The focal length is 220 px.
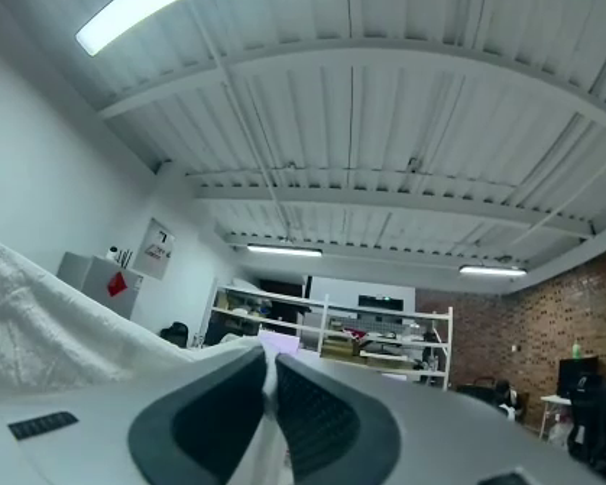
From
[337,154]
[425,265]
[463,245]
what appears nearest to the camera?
[337,154]

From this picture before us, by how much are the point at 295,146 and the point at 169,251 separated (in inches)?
71.86

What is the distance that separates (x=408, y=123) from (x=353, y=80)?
1.782 feet

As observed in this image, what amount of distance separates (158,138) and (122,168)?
50.5 cm

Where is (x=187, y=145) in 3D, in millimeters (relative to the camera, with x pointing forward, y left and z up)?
(1964, 1188, 1035)

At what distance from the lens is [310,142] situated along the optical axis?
1.823 meters

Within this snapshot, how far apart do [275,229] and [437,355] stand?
3.350 meters

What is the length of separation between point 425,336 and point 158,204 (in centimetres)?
419.0

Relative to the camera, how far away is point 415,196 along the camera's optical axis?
2.216m

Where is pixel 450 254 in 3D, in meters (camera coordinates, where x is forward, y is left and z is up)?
(3.336, -2.454, -0.184)

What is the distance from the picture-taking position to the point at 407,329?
328.3 cm

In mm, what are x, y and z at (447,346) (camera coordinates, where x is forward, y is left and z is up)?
(2760, -2145, -1484)

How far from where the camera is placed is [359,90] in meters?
1.318

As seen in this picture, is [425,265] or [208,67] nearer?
[208,67]

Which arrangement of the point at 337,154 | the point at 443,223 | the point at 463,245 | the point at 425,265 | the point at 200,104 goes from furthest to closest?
the point at 425,265
the point at 463,245
the point at 443,223
the point at 337,154
the point at 200,104

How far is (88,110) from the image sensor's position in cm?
118.7

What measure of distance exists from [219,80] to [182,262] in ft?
7.035

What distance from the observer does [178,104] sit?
1.495 m

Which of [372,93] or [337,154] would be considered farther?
[337,154]

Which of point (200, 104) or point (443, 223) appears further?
point (443, 223)

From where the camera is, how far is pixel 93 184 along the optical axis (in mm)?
1381

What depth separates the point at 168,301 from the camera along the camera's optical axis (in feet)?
7.419

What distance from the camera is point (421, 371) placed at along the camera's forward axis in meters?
2.708
